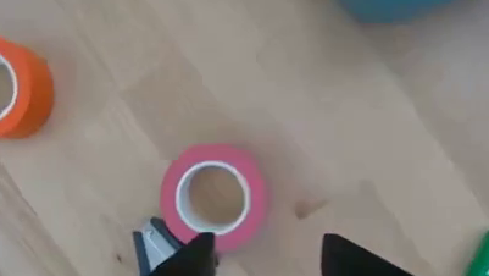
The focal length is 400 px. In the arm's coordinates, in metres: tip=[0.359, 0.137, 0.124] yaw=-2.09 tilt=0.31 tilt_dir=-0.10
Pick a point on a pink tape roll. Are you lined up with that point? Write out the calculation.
Pink tape roll: pixel (205, 155)
Going straight down, the gripper lands at: (280, 196)
Offset right in the image ≈ -0.043 m
Offset up in the image ≈ 0.025 m
Image right, in the arm's axes = (cos(yaw), sin(yaw)) = (cos(-2.09), sin(-2.09)) = (-0.496, -0.868)
Image up, in the arm's axes = (-sin(yaw), cos(yaw)) = (0.868, -0.496)
Move = offset right · image right + offset up · image up = -0.043 · (-0.496, -0.868) + 0.025 · (0.868, -0.496) = (0.043, 0.025) m
Goal = tip + move = (0.359, 0.137) + (0.043, 0.025) = (0.402, 0.162) m
Length of the move = √(0.043² + 0.025²) = 0.050 m
Lined up (within 0.02 m)? 0.050 ≥ 0.02, so no
